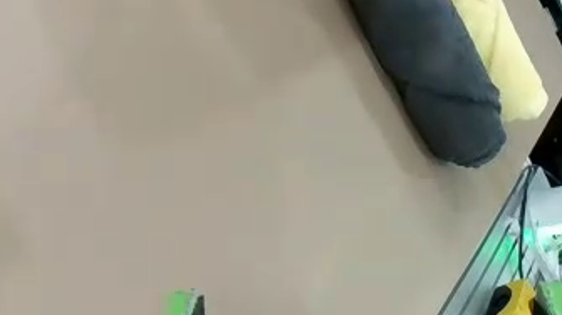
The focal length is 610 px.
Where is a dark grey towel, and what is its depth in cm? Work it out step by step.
Position in the image: (416, 34)
Edges: (393, 81), (470, 39)
Apparent span = √((470 − 393)² + (81 − 39)²) = 88 px
Physical span ≈ 7.9 cm
Distance from the camera = focal length × physical span ÷ apparent span = 610 × 7.9 ÷ 88 = 54.8 cm
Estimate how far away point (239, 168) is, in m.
0.37
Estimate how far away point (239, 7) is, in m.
0.42
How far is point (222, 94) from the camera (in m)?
0.38
